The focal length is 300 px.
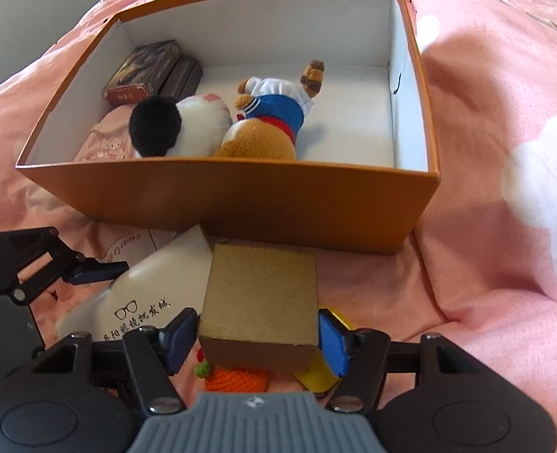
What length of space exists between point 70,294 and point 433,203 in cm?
32.0

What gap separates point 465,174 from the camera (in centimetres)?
18.1

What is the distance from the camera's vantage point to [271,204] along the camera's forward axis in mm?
177

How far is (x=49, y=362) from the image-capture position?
5.9 centimetres

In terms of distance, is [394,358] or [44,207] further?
[44,207]

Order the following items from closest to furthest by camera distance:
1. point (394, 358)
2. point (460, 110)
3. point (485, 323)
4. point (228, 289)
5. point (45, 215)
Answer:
point (394, 358), point (228, 289), point (485, 323), point (460, 110), point (45, 215)

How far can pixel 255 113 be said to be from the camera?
21.6 centimetres

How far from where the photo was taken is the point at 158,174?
0.536 feet

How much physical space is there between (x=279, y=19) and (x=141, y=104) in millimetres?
180

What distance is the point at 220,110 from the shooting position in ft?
0.763

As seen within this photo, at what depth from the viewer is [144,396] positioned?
0.055m

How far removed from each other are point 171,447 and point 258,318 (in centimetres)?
8.1

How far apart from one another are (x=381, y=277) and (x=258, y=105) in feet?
0.497

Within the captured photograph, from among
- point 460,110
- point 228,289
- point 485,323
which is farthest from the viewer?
point 460,110

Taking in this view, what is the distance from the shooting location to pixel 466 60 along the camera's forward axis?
20.2 centimetres

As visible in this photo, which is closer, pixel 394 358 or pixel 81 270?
pixel 394 358

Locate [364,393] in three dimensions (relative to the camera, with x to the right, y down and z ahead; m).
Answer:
(0.020, 0.037, 0.060)

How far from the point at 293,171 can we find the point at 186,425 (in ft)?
0.377

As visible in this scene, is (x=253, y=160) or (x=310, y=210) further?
(x=310, y=210)

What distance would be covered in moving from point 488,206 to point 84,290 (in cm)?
32.8

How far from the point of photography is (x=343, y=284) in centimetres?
21.3

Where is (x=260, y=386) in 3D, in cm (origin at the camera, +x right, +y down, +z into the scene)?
(-0.9, 9.5, 16.7)

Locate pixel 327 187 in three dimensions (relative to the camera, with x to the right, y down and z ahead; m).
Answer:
(0.024, -0.019, 0.149)
